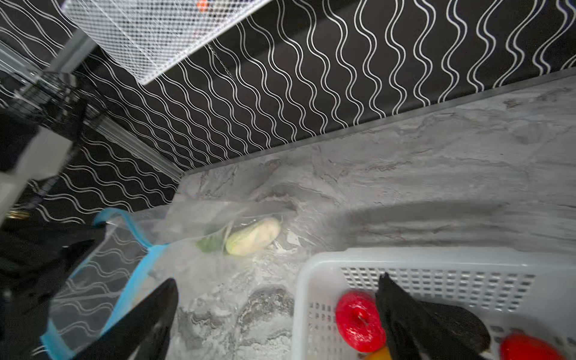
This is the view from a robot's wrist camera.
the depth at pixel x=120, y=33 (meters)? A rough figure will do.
Around 0.25 m.
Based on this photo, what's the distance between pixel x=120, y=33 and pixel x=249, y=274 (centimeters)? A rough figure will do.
Around 41 cm.
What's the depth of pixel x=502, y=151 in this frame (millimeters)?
Around 300 mm.
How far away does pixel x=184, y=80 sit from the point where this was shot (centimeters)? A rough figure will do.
Around 47 cm.
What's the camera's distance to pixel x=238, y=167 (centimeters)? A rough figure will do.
Around 59 cm.
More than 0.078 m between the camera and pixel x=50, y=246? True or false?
True.
